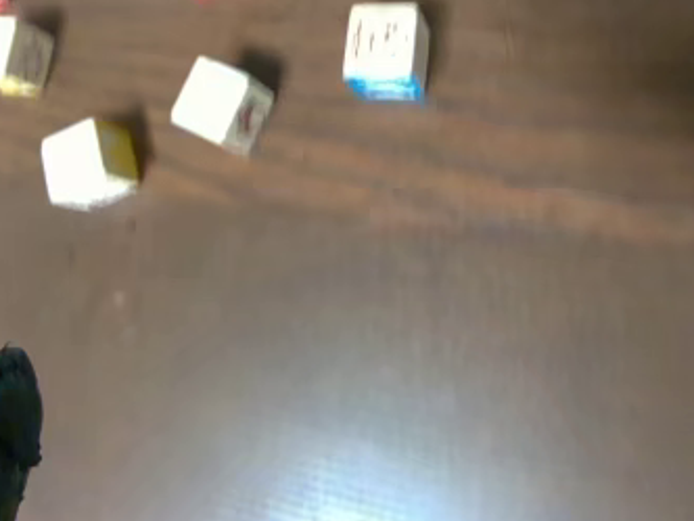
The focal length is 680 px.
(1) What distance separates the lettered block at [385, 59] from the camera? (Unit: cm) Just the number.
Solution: 27.9
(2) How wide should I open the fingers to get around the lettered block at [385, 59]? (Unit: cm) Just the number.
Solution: 3.4
